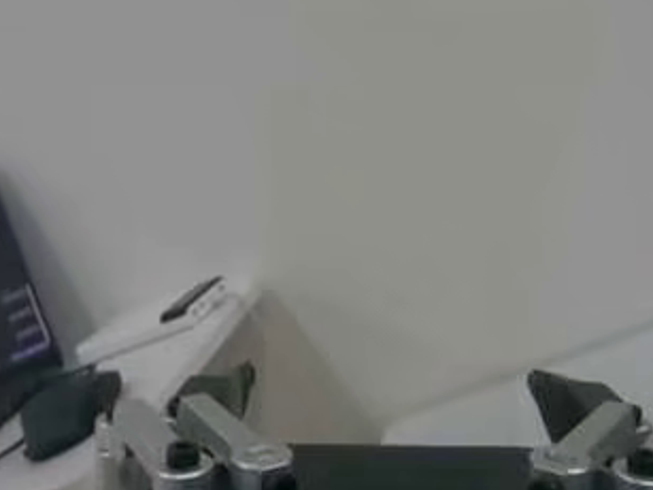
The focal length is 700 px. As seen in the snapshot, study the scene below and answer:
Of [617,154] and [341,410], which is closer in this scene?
[617,154]

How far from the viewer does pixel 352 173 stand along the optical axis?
2.339ft

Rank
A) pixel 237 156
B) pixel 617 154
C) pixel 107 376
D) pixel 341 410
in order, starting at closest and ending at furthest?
pixel 107 376 < pixel 617 154 < pixel 237 156 < pixel 341 410

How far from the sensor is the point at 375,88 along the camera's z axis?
2.237 ft

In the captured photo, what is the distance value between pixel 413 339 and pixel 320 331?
0.336 feet

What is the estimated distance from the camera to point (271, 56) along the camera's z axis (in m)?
0.698

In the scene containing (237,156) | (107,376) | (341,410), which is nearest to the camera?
(107,376)

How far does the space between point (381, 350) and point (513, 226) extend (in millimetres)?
196

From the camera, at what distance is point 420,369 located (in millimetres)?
756

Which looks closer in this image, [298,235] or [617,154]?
[617,154]

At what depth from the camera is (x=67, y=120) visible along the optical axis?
773 mm

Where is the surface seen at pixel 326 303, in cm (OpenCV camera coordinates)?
(0.1, 6.2, 76.0)

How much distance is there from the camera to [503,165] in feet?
2.209

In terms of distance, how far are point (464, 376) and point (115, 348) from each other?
36.3cm

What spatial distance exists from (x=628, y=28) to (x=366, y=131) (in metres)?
0.263

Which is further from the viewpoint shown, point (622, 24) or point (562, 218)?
point (562, 218)

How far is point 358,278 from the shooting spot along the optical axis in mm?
743

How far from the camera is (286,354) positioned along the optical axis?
78.9 centimetres

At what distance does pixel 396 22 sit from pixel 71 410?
43.9 cm

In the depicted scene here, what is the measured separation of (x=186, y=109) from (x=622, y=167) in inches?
17.43

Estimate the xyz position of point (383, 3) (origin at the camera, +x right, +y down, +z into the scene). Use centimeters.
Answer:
(5.6, -23.1, 65.7)

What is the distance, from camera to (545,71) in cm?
63.9

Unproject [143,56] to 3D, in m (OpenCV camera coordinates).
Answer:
(-0.190, -0.196, 0.731)
